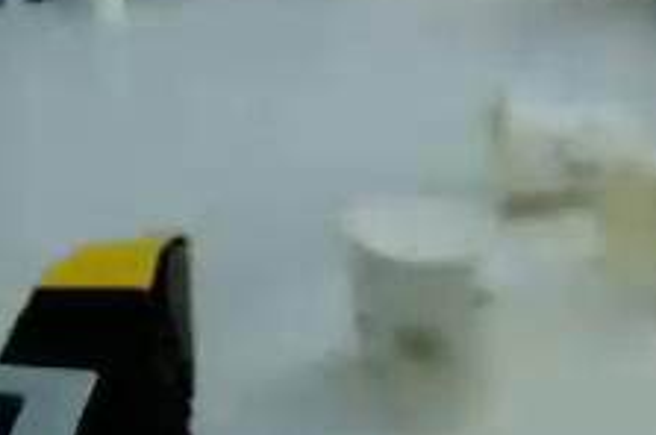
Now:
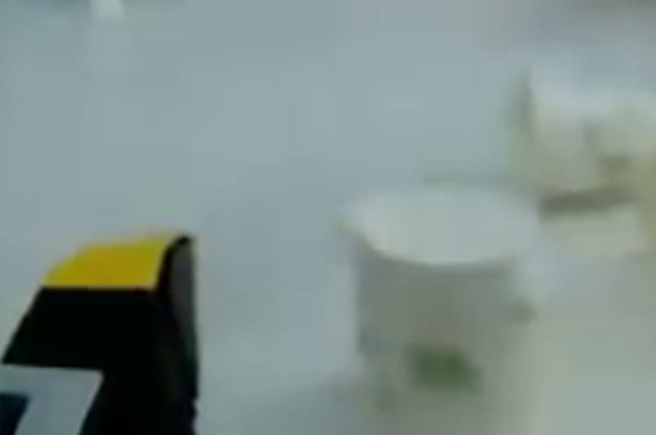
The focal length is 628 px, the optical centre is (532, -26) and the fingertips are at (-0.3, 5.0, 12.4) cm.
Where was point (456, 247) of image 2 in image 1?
[440, 245]
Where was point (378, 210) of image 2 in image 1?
[368, 215]
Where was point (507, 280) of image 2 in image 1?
[477, 276]
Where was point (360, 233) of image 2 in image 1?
[354, 238]
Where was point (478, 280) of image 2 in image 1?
[457, 277]
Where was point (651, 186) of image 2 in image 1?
[612, 192]
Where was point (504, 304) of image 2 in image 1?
[479, 301]
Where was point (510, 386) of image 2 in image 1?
[482, 369]
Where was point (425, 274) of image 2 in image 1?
[415, 271]
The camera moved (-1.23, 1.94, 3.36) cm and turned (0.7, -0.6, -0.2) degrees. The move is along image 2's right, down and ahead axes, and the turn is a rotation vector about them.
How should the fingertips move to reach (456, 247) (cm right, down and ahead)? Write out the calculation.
Match in image 1: (440, 245)
Lens distortion: too large to triangulate
Estimated depth: about 15.6 cm
Right of the camera: about -2.0 cm
Down from the camera: about 7.3 cm
From the fingertips = (right, down, depth) - fingertips = (-2.0, 7.3, 15.6) - (-0.3, 5.0, 12.4) = (-1.7, 2.3, 3.2) cm
Would closing now pinch that exact spot? no
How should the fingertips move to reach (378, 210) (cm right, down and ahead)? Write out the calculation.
Match in image 1: (368, 215)
Lens distortion: too large to triangulate
Estimated depth: about 17.0 cm
Right of the camera: about -4.5 cm
Down from the camera: about 6.9 cm
From the fingertips = (right, down, depth) - fingertips = (-4.5, 6.9, 17.0) - (-0.3, 5.0, 12.4) = (-4.2, 1.9, 4.6) cm
Would closing now pinch that exact spot? no
